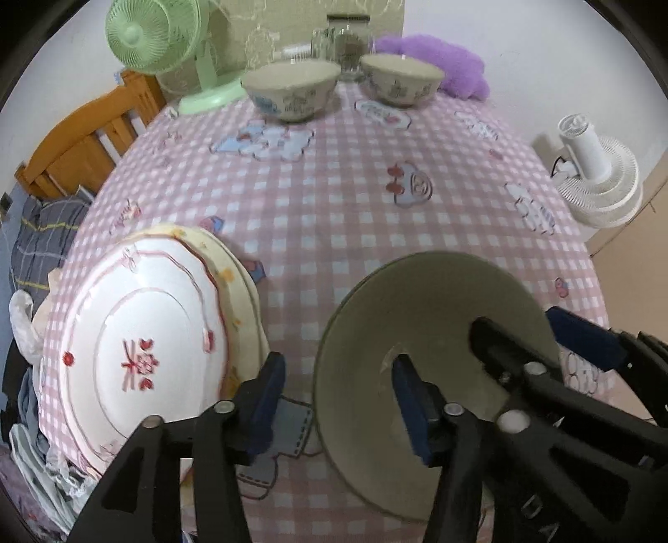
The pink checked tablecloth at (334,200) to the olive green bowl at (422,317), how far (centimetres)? roughly 14.4 cm
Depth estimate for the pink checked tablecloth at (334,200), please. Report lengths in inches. It's about 8.6 in away.
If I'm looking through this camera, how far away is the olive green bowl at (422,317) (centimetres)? About 11.8 cm from the camera.
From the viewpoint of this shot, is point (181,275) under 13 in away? Yep
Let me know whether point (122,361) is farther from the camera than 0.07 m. Yep
